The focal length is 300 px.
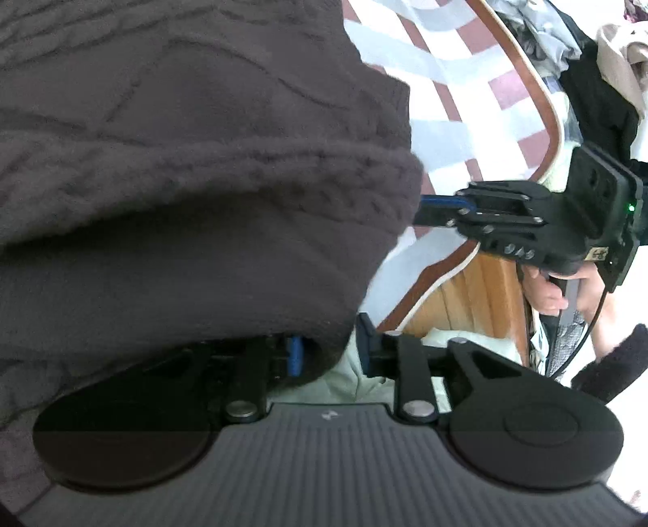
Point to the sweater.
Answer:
[182, 182]

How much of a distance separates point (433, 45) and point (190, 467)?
54.1 centimetres

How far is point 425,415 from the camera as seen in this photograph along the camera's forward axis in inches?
2.37

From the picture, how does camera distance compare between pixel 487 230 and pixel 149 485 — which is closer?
pixel 149 485

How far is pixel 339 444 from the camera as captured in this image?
0.172 ft

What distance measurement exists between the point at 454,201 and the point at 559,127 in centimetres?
43.7

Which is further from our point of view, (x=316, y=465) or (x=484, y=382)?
(x=484, y=382)

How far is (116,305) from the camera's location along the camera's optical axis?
76 millimetres

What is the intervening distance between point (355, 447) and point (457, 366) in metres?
0.046

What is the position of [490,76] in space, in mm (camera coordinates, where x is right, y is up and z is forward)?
(277, 327, 394)

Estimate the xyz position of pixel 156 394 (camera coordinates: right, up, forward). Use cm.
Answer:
(-4.3, -3.3, 6.1)

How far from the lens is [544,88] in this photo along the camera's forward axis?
357mm

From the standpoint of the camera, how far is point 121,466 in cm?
3.7

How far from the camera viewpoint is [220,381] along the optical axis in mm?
77

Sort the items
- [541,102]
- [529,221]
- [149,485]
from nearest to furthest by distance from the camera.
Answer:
[149,485] → [529,221] → [541,102]

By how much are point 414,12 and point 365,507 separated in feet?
1.889

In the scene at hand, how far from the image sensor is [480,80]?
401 millimetres

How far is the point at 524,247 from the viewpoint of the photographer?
15.2cm
